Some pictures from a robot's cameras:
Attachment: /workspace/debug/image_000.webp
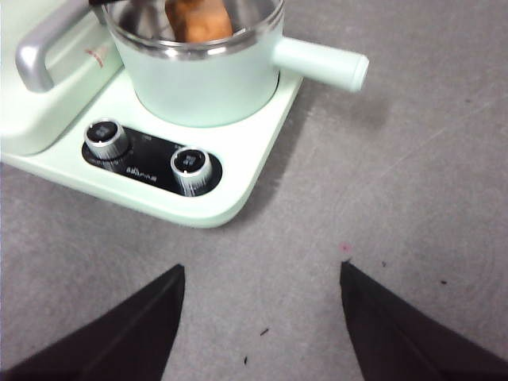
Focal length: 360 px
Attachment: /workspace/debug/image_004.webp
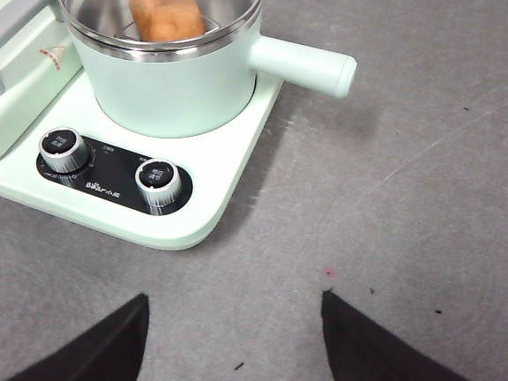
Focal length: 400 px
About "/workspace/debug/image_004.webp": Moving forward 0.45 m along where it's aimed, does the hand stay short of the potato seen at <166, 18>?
no
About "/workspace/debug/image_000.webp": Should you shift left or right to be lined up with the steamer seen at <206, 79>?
left
